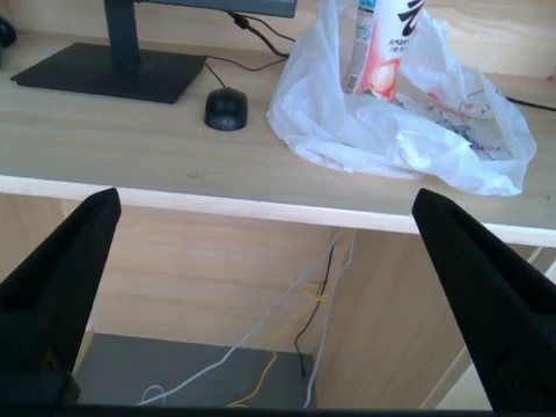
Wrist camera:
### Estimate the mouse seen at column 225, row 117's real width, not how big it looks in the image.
4.9 cm

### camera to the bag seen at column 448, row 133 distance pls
30.9 cm

